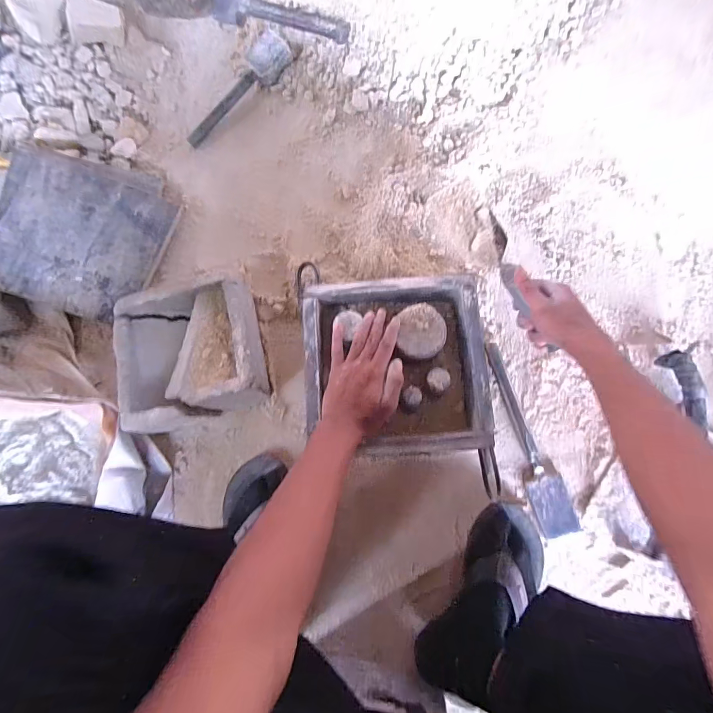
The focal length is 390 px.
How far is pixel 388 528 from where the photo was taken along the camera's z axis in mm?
596

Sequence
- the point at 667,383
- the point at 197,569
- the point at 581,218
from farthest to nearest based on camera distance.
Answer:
the point at 581,218
the point at 667,383
the point at 197,569

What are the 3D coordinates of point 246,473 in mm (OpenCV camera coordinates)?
(-169, 180, 593)

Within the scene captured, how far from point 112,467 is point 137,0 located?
0.912 meters

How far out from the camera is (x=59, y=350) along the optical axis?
681 mm

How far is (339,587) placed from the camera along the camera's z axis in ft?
1.894

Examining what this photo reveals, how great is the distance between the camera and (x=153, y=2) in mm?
778

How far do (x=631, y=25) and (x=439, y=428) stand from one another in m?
0.857

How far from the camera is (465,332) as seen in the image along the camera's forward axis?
523mm

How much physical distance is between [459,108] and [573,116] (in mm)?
213

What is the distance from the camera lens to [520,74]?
28.87 inches

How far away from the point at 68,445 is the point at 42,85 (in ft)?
2.204

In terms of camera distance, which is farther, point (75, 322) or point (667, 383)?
point (75, 322)

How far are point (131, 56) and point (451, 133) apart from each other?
0.659 metres

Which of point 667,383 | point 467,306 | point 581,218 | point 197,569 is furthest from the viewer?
point 581,218

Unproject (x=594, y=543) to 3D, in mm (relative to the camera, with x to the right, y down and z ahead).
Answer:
(350, 276, 566)

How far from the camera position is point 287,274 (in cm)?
67.7

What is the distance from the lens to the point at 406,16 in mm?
691

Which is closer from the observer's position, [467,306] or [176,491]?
[467,306]

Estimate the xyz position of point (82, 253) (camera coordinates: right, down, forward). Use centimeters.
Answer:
(-46.9, -17.6, 66.0)

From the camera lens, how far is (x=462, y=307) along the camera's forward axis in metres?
0.529

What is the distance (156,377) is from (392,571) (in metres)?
0.471

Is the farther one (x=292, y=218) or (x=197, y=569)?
(x=292, y=218)
